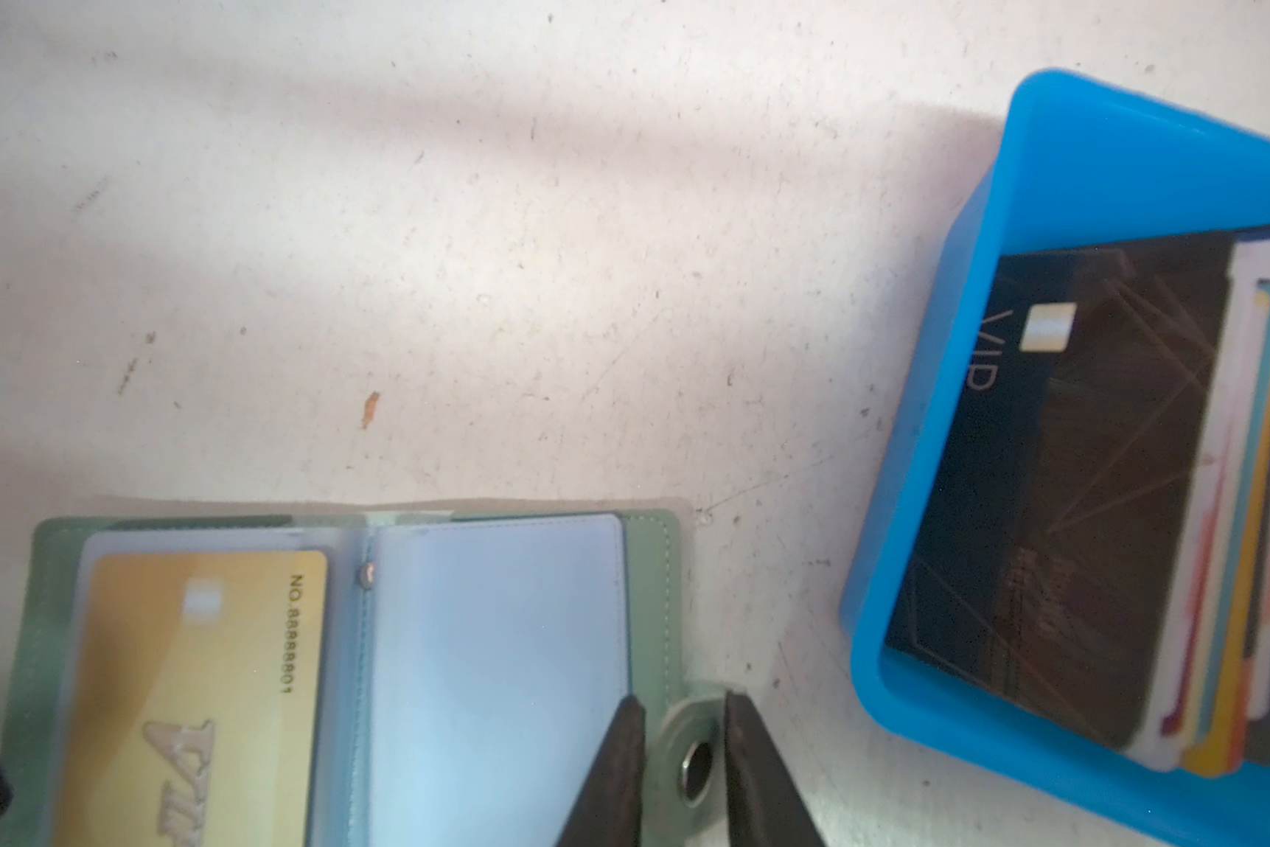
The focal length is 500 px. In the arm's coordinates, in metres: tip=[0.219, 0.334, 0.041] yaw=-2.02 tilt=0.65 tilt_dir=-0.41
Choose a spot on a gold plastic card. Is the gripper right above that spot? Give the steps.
Gold plastic card: pixel (200, 673)
Going straight down, the gripper lands at: (676, 687)
Error right in the picture ≈ -0.109 m
Error up in the picture ≈ 0.004 m
Picture right, in the arm's axes = (cos(yaw), sin(yaw)) = (cos(-2.02), sin(-2.02)) = (-0.434, -0.901)
Picture up, in the arm's axes = (-sin(yaw), cos(yaw)) = (0.901, -0.434)
Move = error right × picture right + error up × picture up = -0.109 × (-0.434, -0.901) + 0.004 × (0.901, -0.434) = (0.051, 0.096) m
Target = tip + move = (0.219, 0.334) + (0.051, 0.096) = (0.270, 0.430) m
Length of the move = √(0.051² + 0.096²) = 0.109 m
Lined up (within 0.02 m)? 0.109 ≥ 0.02, so no
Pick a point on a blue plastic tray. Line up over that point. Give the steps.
Blue plastic tray: pixel (957, 384)
Going straight down, the gripper lands at: (676, 687)
Error right in the picture ≈ 0.056 m
Error up in the picture ≈ 0.059 m
Picture right, in the arm's axes = (cos(yaw), sin(yaw)) = (cos(-2.02), sin(-2.02)) = (-0.434, -0.901)
Picture up, in the arm's axes = (-sin(yaw), cos(yaw)) = (0.901, -0.434)
Move = error right × picture right + error up × picture up = 0.056 × (-0.434, -0.901) + 0.059 × (0.901, -0.434) = (0.029, -0.076) m
Target = tip + move = (0.219, 0.334) + (0.029, -0.076) = (0.248, 0.258) m
Length of the move = √(0.029² + (-0.076)²) = 0.081 m
Lined up before moving (within 0.02 m)? 0.081 ≥ 0.02, so no
